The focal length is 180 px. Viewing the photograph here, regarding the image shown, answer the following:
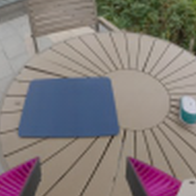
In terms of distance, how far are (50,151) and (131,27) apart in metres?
2.215

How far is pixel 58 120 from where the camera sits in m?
0.462

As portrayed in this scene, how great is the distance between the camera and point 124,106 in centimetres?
50.8

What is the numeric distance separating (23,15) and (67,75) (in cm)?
275.0

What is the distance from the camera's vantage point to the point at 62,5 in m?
1.068

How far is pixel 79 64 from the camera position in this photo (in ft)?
2.061

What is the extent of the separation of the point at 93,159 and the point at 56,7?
102.3cm

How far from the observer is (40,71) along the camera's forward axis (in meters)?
0.603

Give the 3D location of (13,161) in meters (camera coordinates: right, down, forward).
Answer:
(-0.199, 0.155, 0.378)

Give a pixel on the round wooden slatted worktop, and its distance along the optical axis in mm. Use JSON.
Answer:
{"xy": [133, 120], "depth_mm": 475}

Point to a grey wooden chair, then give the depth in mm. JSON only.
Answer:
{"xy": [62, 11], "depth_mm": 1085}

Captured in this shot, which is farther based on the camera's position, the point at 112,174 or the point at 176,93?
the point at 176,93

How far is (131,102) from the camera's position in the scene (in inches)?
20.40

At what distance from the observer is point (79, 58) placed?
0.652 meters

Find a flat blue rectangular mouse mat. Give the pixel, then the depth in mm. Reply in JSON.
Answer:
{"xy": [69, 108], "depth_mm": 491}

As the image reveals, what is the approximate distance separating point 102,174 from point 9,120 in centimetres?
28.7

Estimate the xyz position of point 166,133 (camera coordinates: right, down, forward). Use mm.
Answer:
(181, 93, 448)

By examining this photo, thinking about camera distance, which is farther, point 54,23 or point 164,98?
point 54,23

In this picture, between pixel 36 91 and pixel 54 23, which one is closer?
pixel 36 91

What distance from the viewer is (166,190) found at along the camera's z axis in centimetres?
10.2
